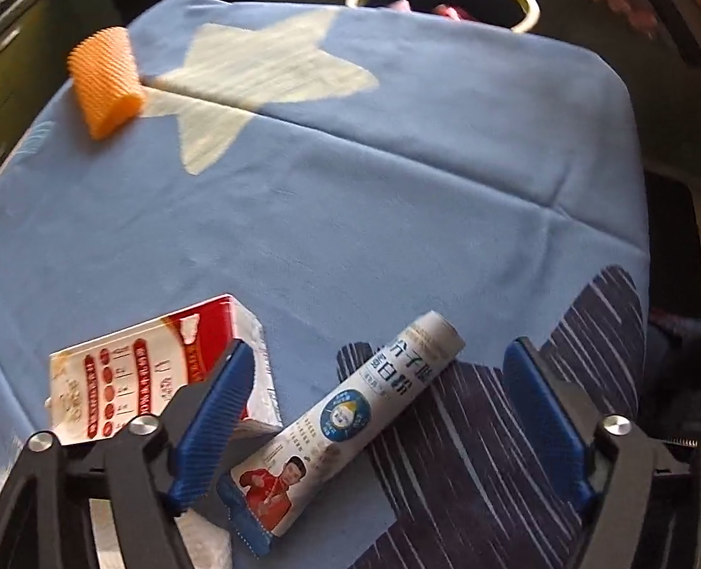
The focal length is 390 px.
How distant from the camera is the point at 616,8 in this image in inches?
7.62

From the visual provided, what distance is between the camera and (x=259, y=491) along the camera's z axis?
0.135m

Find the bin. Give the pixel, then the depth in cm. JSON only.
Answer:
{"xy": [530, 6], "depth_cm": 33.3}

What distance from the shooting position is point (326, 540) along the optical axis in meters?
0.138

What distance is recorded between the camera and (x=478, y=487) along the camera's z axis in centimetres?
13.7

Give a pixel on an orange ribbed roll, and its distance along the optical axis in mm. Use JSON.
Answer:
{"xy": [106, 81], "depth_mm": 259}

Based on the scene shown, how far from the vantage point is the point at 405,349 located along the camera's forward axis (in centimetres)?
13.3

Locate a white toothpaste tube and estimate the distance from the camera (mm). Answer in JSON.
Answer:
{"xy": [350, 418], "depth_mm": 130}

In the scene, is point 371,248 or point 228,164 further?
point 228,164

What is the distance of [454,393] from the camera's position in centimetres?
15.5

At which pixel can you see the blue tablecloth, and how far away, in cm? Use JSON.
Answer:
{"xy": [377, 183], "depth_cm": 20.3}

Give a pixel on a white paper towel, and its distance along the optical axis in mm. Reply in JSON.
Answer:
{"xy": [198, 546], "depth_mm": 128}

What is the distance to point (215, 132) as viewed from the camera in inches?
9.56

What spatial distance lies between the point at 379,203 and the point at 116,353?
0.148m

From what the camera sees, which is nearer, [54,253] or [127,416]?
[127,416]

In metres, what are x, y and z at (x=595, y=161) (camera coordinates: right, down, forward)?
(0.142, -0.069, 0.186)

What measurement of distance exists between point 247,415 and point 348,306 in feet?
0.233

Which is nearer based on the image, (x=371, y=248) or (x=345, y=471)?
(x=345, y=471)

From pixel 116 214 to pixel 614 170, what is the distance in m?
0.318

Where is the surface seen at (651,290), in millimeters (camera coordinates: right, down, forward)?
(759, 36, 776)

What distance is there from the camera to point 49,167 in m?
0.266

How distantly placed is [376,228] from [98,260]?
0.589ft
